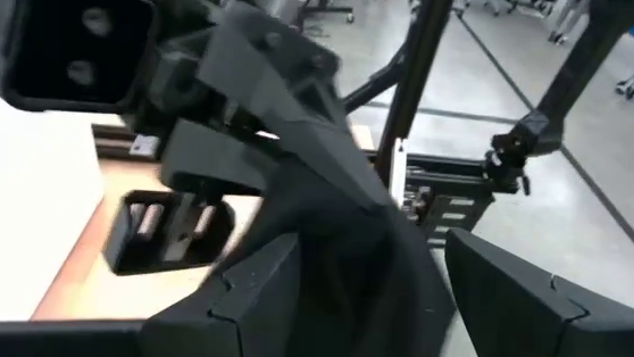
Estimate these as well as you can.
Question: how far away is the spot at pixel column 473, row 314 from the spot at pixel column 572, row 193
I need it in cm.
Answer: 248.9 cm

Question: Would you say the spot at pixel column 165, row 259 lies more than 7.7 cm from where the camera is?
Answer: Yes

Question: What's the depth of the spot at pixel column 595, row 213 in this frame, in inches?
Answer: 78.0 in

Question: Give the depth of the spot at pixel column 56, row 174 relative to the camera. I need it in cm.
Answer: 44.4 cm

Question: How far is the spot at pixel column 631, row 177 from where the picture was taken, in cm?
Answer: 225.3 cm

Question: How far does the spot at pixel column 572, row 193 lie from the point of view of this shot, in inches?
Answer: 82.3 in

